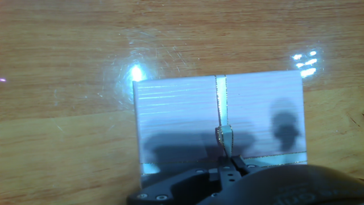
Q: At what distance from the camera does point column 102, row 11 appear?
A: Depth: 302mm.
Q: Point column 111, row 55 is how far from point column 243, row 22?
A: The distance is about 169mm.
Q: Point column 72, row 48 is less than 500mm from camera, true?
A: Yes.
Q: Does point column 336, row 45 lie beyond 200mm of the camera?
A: Yes.
